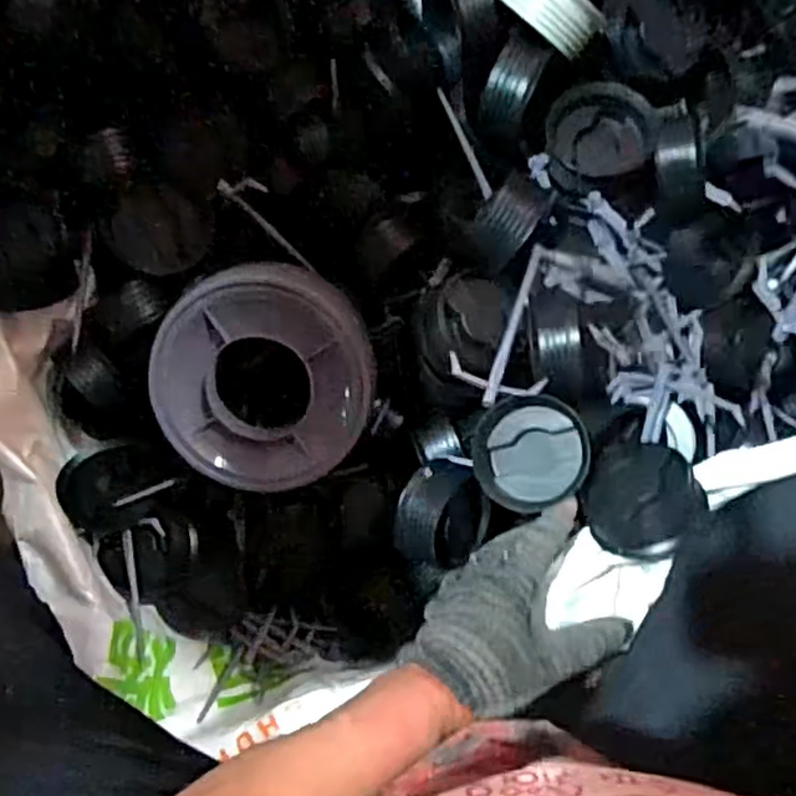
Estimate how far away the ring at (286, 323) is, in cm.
54.8
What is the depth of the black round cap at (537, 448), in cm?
51.6
